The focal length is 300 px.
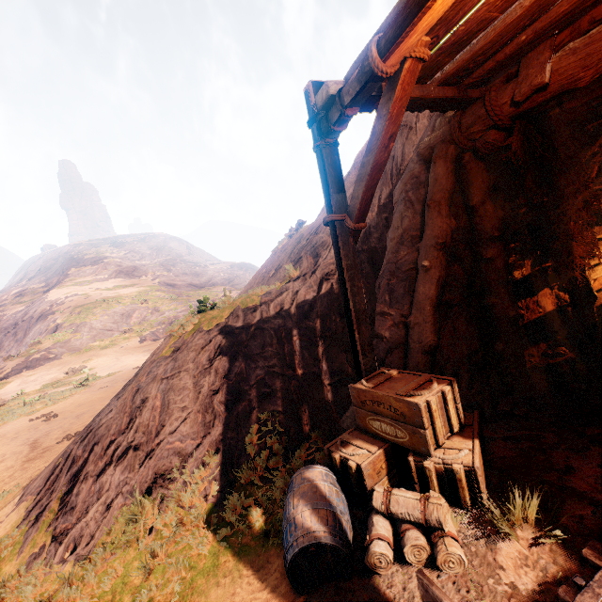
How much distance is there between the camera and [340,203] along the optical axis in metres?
3.80

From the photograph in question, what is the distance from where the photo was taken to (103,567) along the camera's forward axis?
378cm

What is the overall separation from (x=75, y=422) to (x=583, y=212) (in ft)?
48.9

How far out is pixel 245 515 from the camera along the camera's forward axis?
3896 millimetres

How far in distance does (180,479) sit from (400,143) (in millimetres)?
7815

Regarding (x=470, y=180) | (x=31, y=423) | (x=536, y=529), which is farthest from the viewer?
(x=31, y=423)

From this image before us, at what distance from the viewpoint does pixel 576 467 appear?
314 centimetres

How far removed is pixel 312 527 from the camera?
279cm

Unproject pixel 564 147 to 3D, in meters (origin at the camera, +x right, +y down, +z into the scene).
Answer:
(4.35, -2.54, 4.96)

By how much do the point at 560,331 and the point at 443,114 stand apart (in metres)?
5.34

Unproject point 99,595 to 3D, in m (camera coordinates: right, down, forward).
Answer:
(-2.31, 3.38, 3.45)

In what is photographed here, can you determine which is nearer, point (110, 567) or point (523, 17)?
point (523, 17)

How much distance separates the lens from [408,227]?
5.09 meters

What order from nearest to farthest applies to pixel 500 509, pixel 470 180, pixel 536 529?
pixel 536 529 < pixel 500 509 < pixel 470 180

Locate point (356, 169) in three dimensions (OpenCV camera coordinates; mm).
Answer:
(2069, -4935, 11320)

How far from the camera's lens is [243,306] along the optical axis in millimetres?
6695

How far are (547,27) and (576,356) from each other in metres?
5.22

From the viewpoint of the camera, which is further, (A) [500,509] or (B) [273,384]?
(B) [273,384]

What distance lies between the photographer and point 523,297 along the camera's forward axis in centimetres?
583

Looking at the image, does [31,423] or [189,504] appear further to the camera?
[31,423]

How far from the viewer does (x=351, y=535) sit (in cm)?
297

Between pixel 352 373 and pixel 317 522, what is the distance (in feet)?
9.33

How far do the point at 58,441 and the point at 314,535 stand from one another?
9826 millimetres
